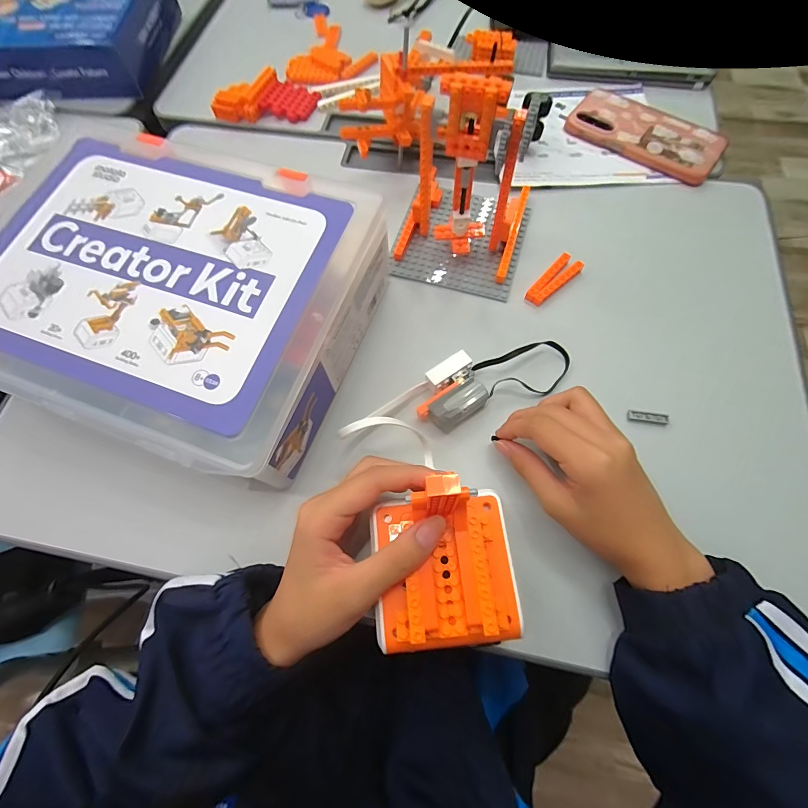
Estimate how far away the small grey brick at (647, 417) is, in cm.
32.6
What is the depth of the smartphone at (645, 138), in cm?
45.1
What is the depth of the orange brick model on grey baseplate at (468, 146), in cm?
33.2
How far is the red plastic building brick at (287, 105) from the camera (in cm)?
47.8
